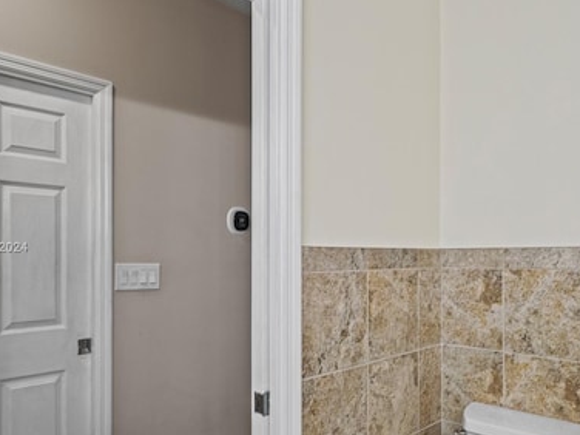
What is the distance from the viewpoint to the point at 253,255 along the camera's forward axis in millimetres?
1431

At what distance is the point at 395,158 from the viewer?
174 cm

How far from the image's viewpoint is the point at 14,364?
2038 mm

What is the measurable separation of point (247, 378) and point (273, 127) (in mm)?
1736

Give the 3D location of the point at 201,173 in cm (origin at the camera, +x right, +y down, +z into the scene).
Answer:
(-43, -21, 261)

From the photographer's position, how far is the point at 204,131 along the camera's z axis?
8.68 feet

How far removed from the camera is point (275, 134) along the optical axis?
1.41 m

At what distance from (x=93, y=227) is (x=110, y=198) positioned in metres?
0.14

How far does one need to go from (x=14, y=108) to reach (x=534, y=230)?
196cm

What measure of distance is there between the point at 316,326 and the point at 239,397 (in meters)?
1.46

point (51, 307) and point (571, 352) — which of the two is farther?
point (51, 307)

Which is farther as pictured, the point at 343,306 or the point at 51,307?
the point at 51,307

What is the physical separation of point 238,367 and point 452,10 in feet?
6.39

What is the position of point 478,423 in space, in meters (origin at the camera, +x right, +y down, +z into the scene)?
(0.60, 0.65, 1.57)

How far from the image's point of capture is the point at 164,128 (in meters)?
2.49

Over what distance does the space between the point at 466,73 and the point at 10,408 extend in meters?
2.13

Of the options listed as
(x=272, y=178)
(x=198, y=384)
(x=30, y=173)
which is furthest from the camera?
(x=198, y=384)

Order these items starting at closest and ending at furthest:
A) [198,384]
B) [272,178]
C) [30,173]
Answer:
[272,178]
[30,173]
[198,384]

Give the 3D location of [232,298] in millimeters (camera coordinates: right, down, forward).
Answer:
(-298, 427, 2718)

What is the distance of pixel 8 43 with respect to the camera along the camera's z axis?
2.03 metres

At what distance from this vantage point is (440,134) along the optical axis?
1950 mm

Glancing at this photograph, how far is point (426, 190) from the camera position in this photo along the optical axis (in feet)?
6.14

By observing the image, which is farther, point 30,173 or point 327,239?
point 30,173
